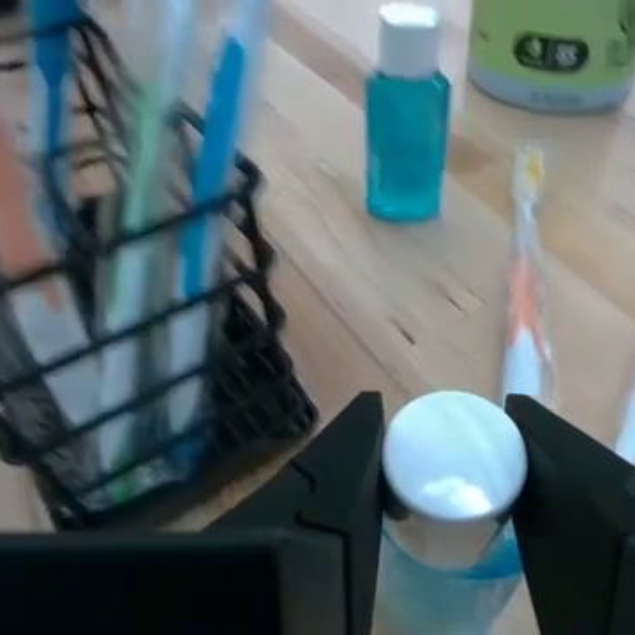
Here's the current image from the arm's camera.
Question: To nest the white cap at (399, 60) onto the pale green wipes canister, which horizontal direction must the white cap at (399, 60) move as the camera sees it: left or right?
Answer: right

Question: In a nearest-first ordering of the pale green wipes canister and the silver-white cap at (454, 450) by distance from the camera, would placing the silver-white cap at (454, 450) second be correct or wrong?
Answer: wrong

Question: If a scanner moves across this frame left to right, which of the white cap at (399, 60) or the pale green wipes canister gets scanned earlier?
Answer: the white cap

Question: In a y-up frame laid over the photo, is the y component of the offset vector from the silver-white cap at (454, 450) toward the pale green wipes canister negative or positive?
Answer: positive

